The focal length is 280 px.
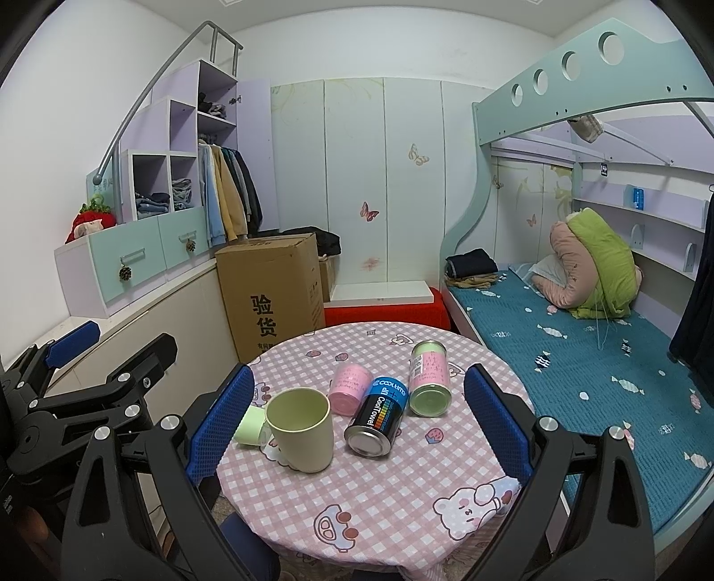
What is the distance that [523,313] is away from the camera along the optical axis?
1271 mm

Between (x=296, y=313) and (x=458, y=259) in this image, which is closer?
(x=296, y=313)

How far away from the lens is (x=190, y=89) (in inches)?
38.42

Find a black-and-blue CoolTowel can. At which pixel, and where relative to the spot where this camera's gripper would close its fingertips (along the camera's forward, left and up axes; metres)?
(379,414), offset (0.207, -0.029, -0.128)

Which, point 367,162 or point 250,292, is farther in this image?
point 367,162

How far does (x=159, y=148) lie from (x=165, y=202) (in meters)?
0.274

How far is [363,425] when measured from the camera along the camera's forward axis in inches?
12.57

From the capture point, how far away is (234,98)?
1.435 meters

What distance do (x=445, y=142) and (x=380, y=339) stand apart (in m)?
1.564

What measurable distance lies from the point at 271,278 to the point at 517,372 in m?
1.104

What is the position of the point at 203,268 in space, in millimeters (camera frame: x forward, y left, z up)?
(1164, 729, 104)

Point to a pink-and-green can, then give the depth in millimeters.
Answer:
(429, 379), 393 millimeters

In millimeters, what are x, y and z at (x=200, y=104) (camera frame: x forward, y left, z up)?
(1157, 923, 1095)

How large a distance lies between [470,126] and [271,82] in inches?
56.36

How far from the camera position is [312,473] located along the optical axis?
1.021 feet

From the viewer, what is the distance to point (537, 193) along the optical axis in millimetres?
1641

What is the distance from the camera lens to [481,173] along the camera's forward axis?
162.7 centimetres

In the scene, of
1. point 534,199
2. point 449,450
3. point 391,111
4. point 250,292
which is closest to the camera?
point 449,450

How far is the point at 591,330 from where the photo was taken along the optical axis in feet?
3.300
